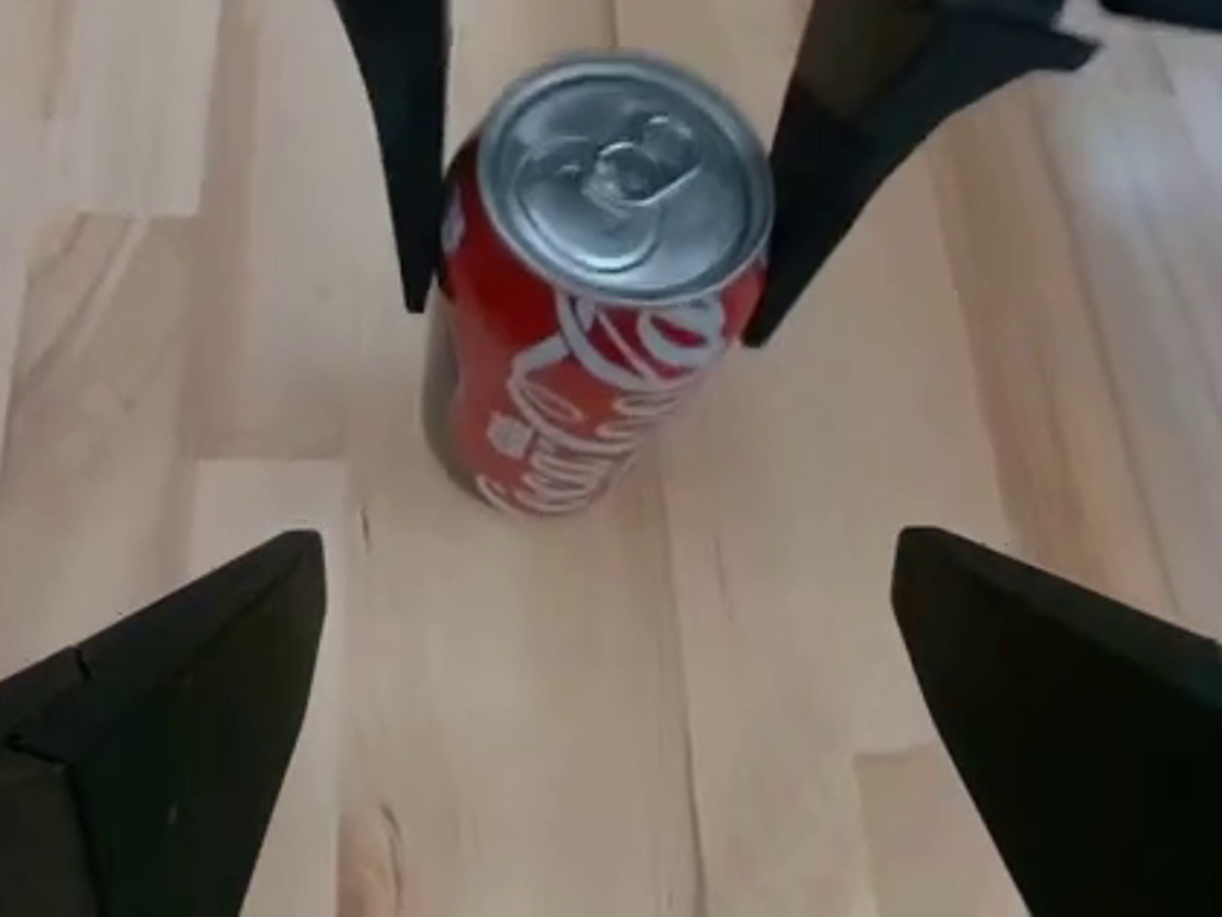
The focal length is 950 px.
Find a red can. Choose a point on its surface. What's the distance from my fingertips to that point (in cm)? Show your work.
Where the fingertips would meet: at (623, 560), depth ≈ 10.9 cm
Red can: at (599, 280), depth ≈ 15.9 cm
Forward = object depth - fingertip depth = 15.9 - 10.9 = 5.0 cm
Right of the fingertips ≈ 0.1 cm
Down from the fingertips ≈ -3.9 cm
Straight-line distance = √(forward² + right² + down²) = √(5.0² + 0.1² + (-3.9)²) = 6.3 cm
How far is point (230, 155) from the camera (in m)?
0.30
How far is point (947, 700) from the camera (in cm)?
9.6
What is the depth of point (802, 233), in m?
0.18
